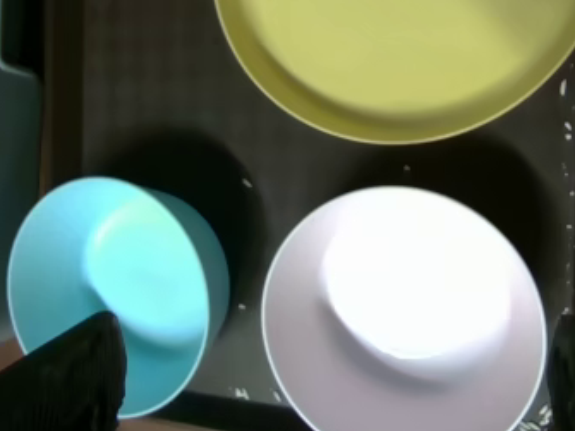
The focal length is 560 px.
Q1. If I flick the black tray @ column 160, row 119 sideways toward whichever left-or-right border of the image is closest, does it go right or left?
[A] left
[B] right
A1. A

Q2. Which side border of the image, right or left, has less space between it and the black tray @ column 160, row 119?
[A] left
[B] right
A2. A

